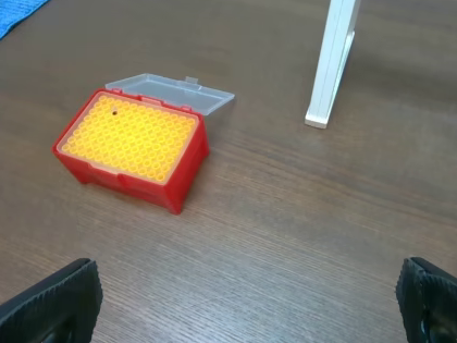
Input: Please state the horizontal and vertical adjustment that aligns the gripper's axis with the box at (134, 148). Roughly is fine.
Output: Shift 4 inches left and 3 inches down.
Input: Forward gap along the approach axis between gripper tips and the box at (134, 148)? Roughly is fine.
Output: Approx. 9 inches.
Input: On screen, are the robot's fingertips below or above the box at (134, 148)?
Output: In the photo, the robot's fingertips are below the box at (134, 148).
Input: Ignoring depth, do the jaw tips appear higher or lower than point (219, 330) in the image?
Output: In the image, the jaw tips appear higher than point (219, 330).
